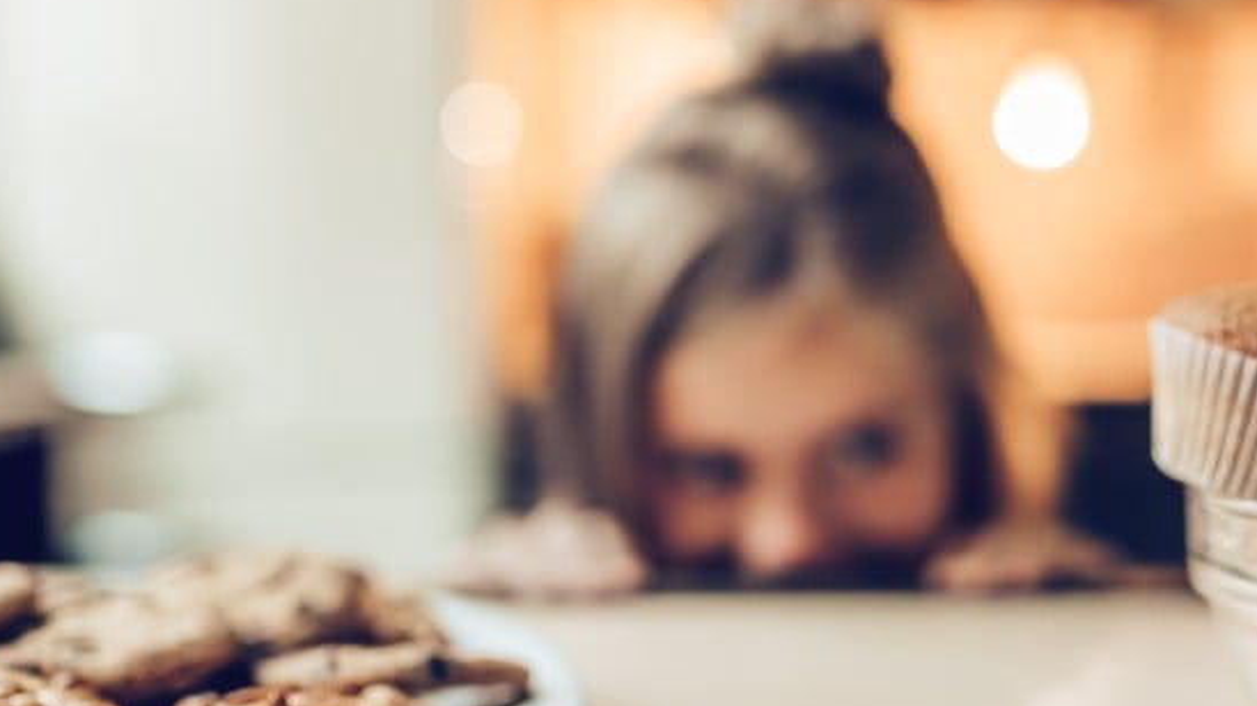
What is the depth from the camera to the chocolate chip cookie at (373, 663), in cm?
56.1
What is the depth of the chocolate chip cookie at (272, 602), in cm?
59.3
